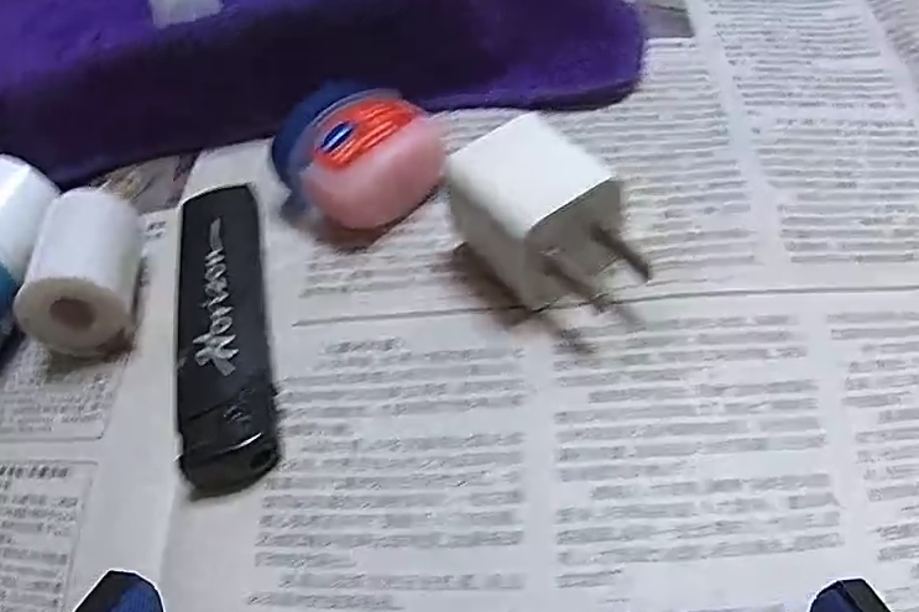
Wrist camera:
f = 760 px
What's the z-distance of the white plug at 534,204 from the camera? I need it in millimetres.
The depth is 144 mm.
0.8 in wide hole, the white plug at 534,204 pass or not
no
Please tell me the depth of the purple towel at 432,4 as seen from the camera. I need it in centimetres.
18.3 cm from the camera.
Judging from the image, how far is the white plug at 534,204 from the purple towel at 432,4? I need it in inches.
Estimated: 3.1 in.
